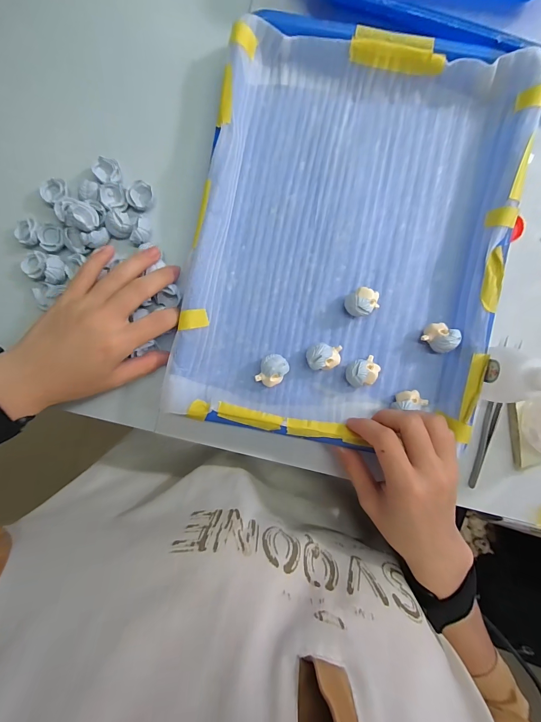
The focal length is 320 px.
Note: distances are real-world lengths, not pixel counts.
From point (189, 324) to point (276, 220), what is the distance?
12.2 cm

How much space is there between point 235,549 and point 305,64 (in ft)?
1.284

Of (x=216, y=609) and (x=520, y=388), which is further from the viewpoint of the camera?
(x=520, y=388)

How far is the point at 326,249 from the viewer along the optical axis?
11.18 inches

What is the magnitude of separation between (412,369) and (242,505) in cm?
18.9

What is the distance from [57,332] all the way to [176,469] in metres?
0.197

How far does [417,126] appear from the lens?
0.284m

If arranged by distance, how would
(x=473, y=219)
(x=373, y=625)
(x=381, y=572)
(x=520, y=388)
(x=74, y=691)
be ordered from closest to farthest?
1. (x=74, y=691)
2. (x=373, y=625)
3. (x=520, y=388)
4. (x=381, y=572)
5. (x=473, y=219)

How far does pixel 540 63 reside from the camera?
0.815 feet

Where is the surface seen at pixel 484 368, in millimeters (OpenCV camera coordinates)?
(171, 6, 258)

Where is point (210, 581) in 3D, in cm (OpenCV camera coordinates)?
(-3.7, 13.6, 19.9)

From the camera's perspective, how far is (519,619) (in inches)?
17.90

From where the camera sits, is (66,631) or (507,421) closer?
(66,631)

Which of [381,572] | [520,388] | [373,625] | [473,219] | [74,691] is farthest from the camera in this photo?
[473,219]

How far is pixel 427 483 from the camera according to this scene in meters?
0.220

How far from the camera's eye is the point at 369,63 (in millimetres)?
268

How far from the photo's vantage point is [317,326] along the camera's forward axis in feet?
0.943

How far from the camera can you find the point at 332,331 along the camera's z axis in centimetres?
28.8

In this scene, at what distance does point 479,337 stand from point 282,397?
0.167 meters

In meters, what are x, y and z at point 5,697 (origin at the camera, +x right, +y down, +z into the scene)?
(-0.123, 0.156, 0.150)

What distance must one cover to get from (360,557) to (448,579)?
64 millimetres

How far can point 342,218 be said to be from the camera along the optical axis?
0.926 feet
